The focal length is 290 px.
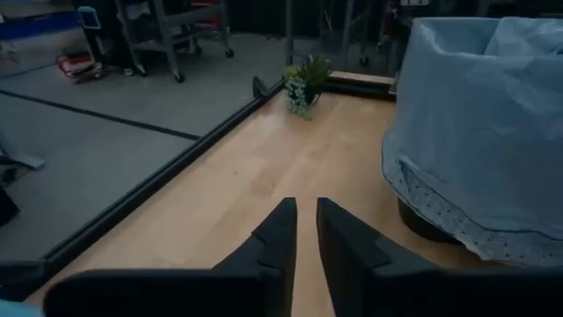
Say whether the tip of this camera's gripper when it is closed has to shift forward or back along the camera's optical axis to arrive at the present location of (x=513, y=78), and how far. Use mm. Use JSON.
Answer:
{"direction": "forward", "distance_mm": 105}

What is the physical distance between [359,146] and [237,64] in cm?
350.0

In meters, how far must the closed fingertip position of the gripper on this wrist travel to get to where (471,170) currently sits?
0.224

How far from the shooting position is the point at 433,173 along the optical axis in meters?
0.292

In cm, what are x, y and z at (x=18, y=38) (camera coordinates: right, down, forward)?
(-345.5, -160.3, 368.7)

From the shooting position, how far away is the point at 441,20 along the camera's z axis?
35.5cm

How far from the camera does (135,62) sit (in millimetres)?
3480

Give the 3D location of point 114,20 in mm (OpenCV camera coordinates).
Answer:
(-1976, -1643, 3297)

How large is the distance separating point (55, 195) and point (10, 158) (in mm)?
604

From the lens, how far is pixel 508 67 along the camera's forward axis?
21.4cm

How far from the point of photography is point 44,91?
129.28 inches

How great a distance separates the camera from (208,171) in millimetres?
514

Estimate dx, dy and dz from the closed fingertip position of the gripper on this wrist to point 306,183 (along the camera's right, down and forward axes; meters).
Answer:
(0.029, 0.019, 0.371)

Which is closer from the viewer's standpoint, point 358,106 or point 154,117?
point 358,106

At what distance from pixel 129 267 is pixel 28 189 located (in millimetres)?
2154

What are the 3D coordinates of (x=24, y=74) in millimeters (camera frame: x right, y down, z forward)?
(-3472, -1160, 3772)

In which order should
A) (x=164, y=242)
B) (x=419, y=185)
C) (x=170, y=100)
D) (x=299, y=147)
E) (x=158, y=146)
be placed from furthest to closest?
1. (x=170, y=100)
2. (x=158, y=146)
3. (x=299, y=147)
4. (x=164, y=242)
5. (x=419, y=185)

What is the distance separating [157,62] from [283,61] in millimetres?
1749

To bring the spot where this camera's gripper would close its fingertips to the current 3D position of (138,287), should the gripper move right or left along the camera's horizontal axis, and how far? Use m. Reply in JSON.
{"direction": "left", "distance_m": 0.028}

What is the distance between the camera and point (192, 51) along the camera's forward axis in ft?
14.084

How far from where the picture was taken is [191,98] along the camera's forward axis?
9.704ft

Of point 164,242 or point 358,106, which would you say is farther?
point 358,106

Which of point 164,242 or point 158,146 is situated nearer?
point 164,242

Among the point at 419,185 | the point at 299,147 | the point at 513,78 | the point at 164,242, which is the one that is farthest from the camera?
the point at 299,147

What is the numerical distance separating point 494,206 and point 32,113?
149.39 inches

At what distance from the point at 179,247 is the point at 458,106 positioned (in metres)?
0.359

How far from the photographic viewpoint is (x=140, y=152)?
2.217 meters
